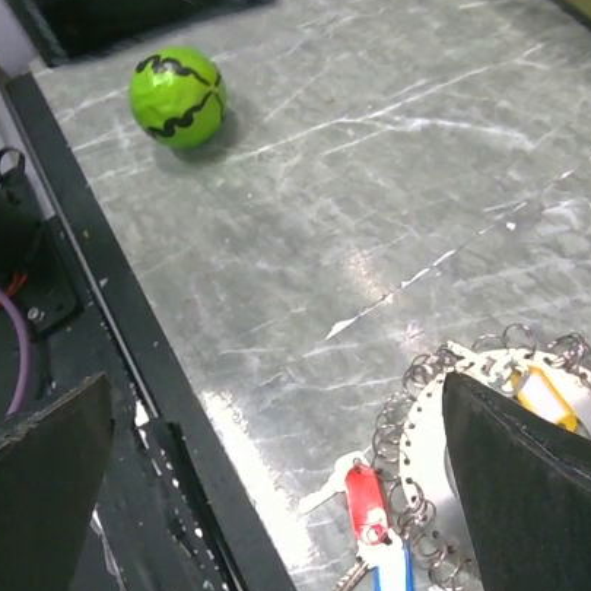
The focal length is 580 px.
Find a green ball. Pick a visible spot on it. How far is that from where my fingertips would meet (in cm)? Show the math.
Where the fingertips would meet: at (274, 386), depth ≈ 14.9 cm
Green ball: at (175, 88), depth ≈ 45.8 cm
Forward = object depth - fingertip depth = 45.8 - 14.9 = 30.9 cm
Right of the fingertips ≈ -9.0 cm
Down from the fingertips ≈ -20.0 cm
Total distance = √(forward² + right² + down²) = √(30.9² + (-9.0)² + (-20.0)²) = 37.9 cm
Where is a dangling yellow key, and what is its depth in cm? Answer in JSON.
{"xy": [536, 394], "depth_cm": 34.9}
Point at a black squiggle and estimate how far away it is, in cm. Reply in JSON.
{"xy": [159, 63], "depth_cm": 46.1}
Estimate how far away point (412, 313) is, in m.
0.40
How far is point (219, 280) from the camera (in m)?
0.46
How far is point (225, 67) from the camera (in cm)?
55.7
